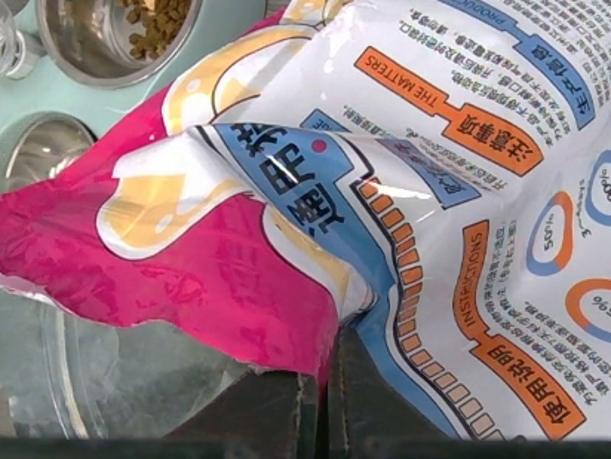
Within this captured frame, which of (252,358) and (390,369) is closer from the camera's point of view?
(252,358)

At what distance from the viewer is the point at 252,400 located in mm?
95

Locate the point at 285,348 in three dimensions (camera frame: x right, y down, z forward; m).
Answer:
(-0.003, 0.021, 0.114)

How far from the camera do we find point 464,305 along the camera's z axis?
0.156m

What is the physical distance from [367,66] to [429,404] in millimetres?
85

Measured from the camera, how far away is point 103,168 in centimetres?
15.7

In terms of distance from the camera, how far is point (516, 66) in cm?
16.7

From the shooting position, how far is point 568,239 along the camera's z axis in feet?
0.581

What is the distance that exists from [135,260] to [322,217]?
40 mm

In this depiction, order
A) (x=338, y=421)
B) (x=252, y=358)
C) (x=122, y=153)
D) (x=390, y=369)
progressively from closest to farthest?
(x=338, y=421), (x=252, y=358), (x=390, y=369), (x=122, y=153)

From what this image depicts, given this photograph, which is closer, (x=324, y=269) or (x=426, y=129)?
(x=324, y=269)

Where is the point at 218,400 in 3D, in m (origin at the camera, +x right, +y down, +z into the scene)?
(-0.013, 0.026, 0.096)

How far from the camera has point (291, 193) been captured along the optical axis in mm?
137

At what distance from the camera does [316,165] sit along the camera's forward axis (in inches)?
5.44

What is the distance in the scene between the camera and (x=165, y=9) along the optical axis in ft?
1.462

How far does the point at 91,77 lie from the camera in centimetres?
44.2

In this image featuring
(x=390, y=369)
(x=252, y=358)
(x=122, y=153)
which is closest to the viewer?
(x=252, y=358)

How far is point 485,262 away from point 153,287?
0.264ft

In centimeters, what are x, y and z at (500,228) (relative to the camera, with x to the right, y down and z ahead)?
(4.9, 0.0, 15.9)

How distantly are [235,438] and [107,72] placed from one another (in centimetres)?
41.2

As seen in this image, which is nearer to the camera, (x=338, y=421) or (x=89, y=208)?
(x=338, y=421)

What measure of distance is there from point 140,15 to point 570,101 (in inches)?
14.12

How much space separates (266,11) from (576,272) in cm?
33.9
